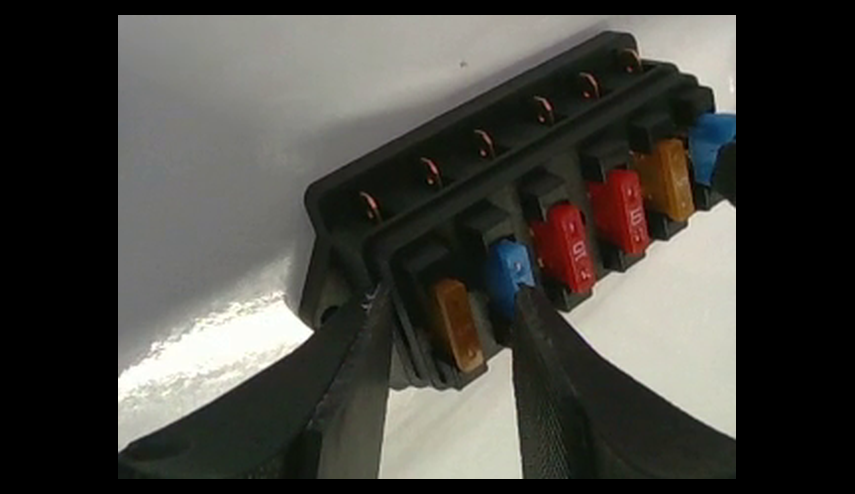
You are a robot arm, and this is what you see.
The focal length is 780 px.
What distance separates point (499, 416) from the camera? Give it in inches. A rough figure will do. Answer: 8
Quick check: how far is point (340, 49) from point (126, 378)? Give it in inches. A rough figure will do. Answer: 3
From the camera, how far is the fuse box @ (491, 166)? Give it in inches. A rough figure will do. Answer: 6
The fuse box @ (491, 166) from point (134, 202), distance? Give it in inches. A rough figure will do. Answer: 3
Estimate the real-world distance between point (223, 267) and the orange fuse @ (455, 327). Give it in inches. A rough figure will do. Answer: 2
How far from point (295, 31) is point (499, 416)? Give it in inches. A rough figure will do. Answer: 5
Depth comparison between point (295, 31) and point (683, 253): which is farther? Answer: point (683, 253)
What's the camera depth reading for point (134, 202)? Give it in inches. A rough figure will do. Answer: 6
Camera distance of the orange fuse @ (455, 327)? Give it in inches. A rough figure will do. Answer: 6
